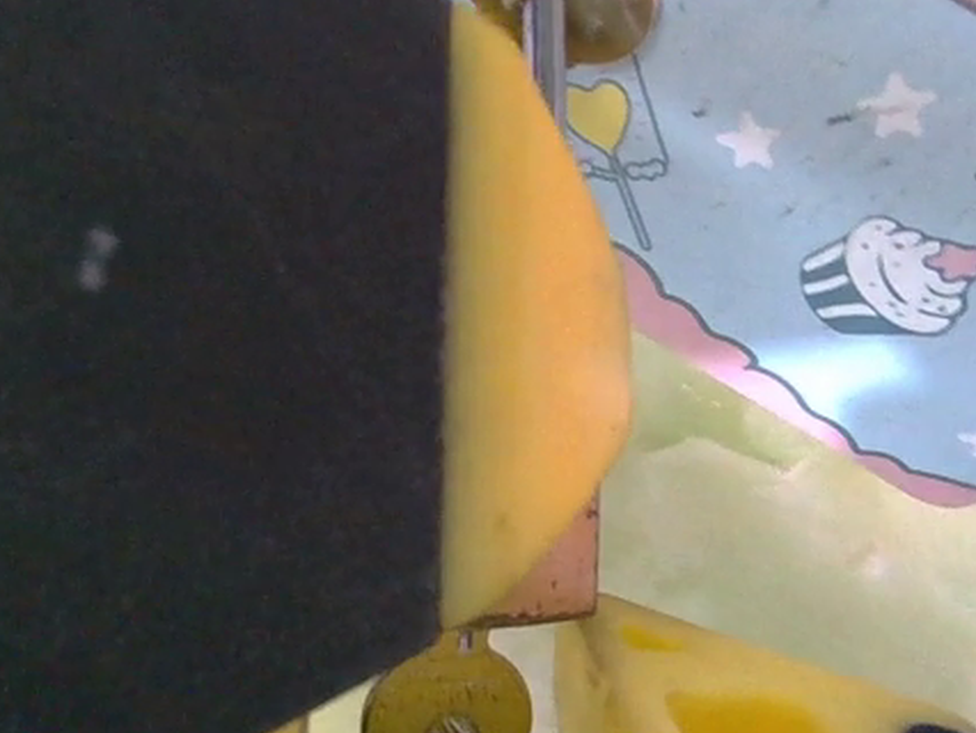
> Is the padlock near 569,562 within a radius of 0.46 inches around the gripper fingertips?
nope
